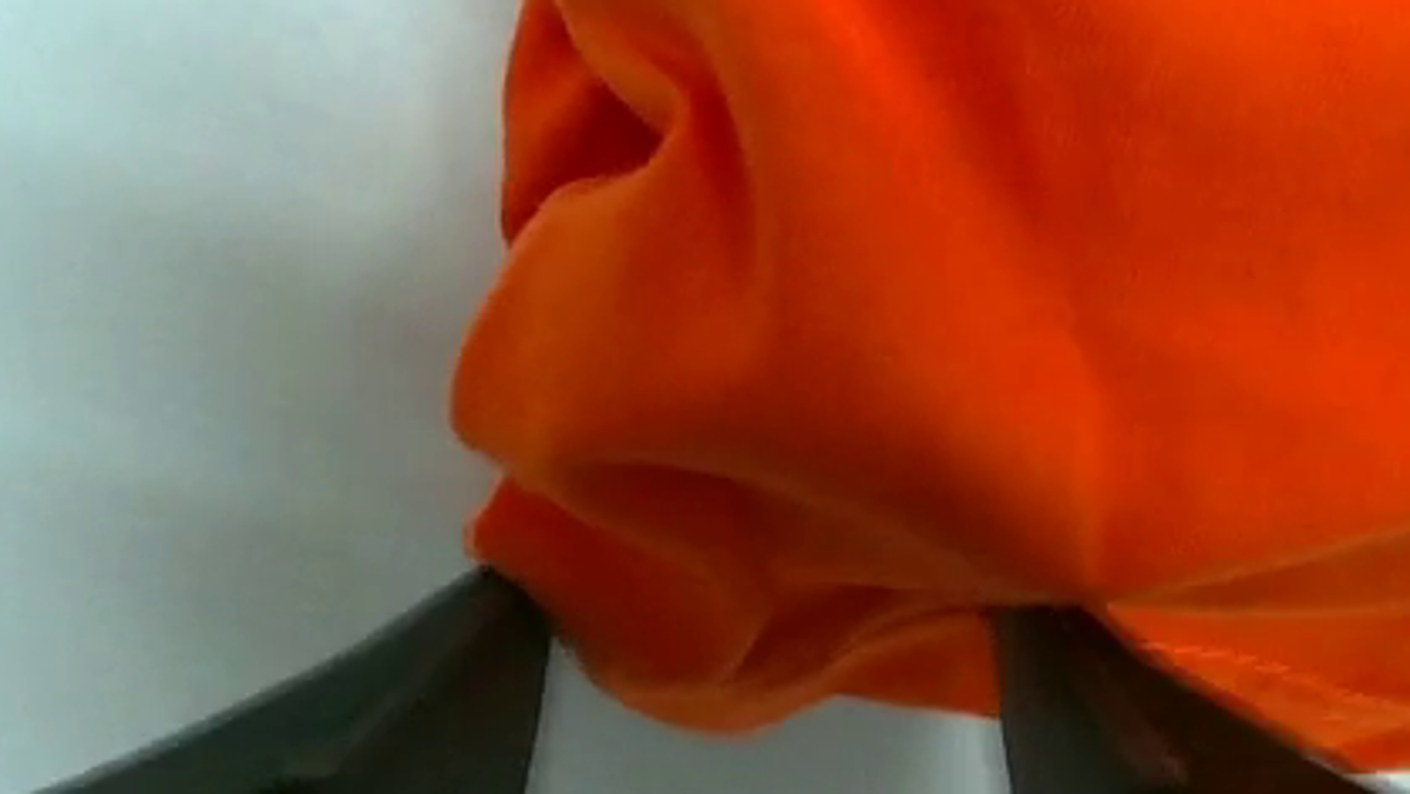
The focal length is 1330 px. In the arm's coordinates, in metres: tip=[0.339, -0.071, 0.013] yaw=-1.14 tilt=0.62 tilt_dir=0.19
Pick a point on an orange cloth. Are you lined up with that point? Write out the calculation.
Orange cloth: at (1236, 153)
Where the gripper would land if lowered vertically: (764, 585)
Gap right in the image ≈ 0.035 m
Gap up in the image ≈ 0.050 m
Image right, in the arm's axes = (cos(yaw), sin(yaw)) = (cos(-1.14), sin(-1.14)) = (0.418, -0.909)
Image up, in the arm's axes = (-sin(yaw), cos(yaw)) = (0.909, 0.418)
Move = gap right × image right + gap up × image up = 0.035 × (0.418, -0.909) + 0.050 × (0.909, 0.418) = (0.060, -0.011) m
Target = tip + move = (0.339, -0.071) + (0.060, -0.011) = (0.399, -0.082) m
Length of the move = √(0.060² + (-0.011)²) = 0.061 m
Lined up (within 0.02 m)? 0.061 ≥ 0.02, so no
